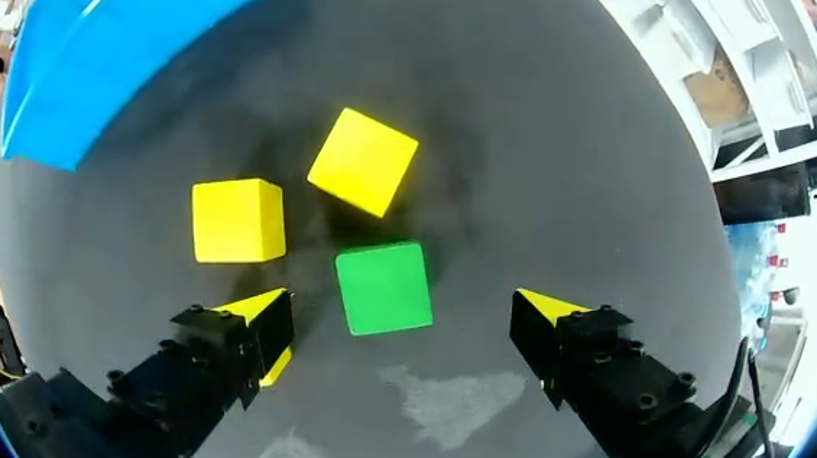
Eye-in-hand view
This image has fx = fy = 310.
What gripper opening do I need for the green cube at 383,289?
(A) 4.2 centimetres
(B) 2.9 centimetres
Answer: (B) 2.9 centimetres
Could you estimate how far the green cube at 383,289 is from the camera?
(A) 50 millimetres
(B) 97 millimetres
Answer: (B) 97 millimetres
